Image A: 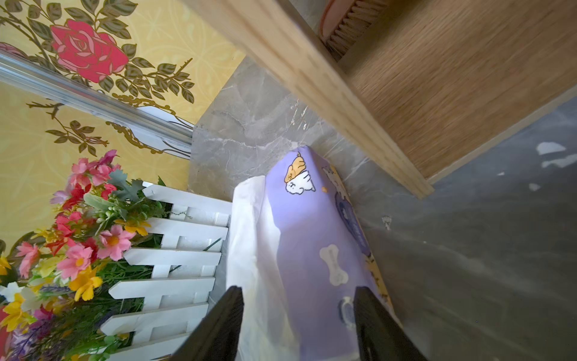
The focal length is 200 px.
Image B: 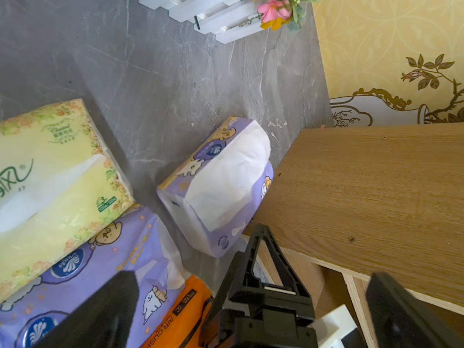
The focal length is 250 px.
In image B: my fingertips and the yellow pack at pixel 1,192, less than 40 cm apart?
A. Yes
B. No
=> A.
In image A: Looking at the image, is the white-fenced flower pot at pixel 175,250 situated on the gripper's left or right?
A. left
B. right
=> A.
